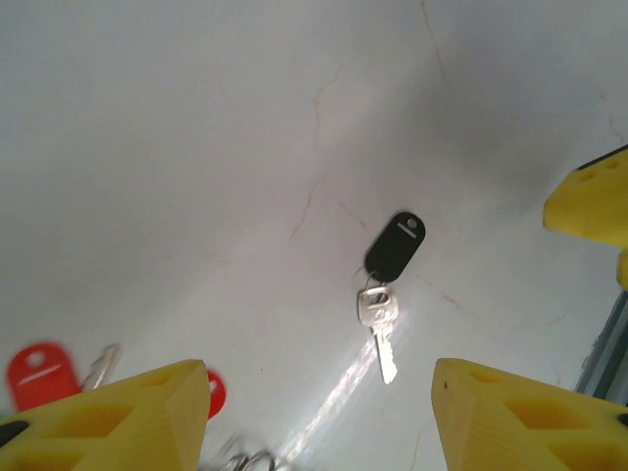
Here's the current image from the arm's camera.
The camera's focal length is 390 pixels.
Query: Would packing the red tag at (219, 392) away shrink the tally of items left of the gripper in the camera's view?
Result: yes
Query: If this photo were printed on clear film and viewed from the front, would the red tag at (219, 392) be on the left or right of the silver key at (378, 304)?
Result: left
